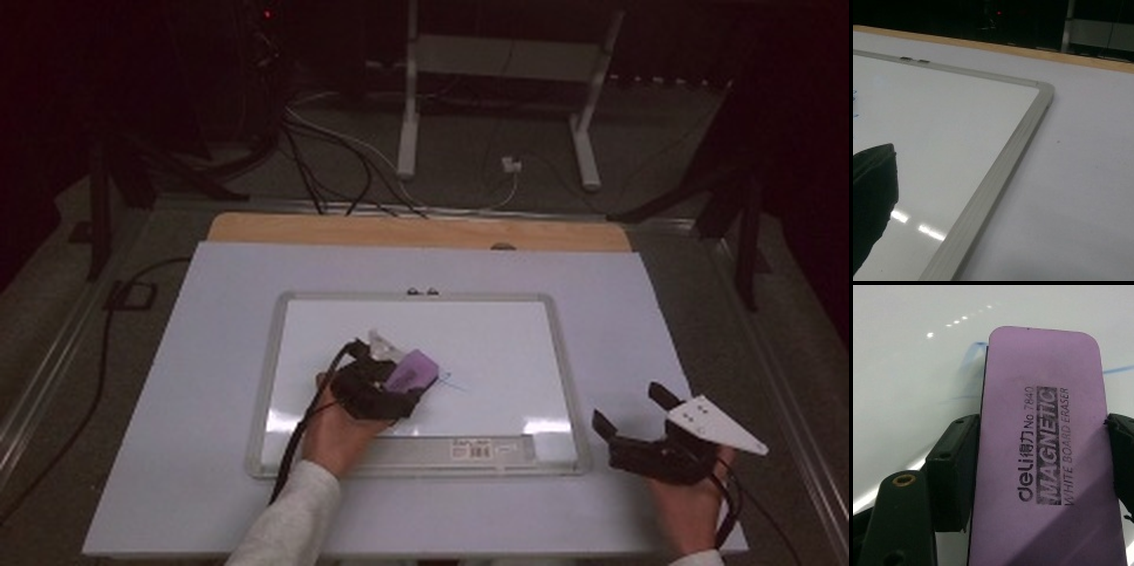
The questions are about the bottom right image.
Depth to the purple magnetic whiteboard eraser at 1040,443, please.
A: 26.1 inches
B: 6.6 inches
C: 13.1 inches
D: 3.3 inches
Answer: D
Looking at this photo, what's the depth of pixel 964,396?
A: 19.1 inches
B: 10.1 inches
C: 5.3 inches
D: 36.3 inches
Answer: C
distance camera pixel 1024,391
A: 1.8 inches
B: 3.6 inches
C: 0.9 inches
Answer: B
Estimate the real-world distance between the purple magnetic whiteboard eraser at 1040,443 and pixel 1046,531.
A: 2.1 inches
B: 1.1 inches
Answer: B
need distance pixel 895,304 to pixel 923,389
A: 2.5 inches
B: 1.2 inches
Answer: A
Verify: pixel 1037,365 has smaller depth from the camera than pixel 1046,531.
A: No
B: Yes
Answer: A
